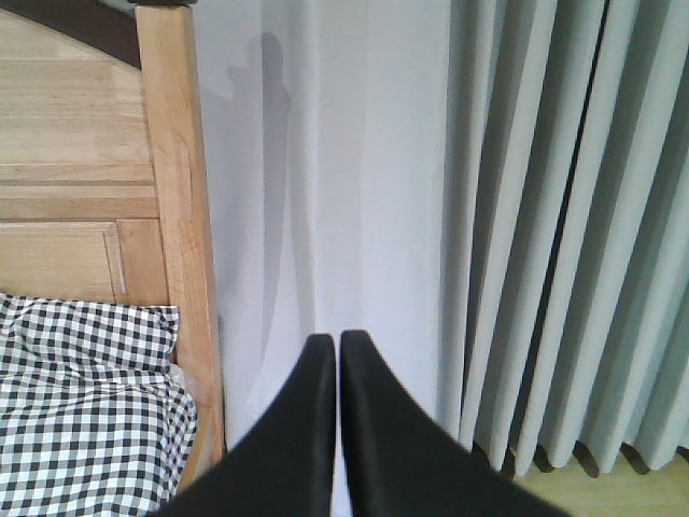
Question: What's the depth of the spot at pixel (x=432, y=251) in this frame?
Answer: 933 mm

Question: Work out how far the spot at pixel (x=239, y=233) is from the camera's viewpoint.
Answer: 935 mm

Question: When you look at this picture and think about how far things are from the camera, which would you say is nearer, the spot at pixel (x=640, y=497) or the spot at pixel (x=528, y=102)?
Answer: the spot at pixel (x=528, y=102)

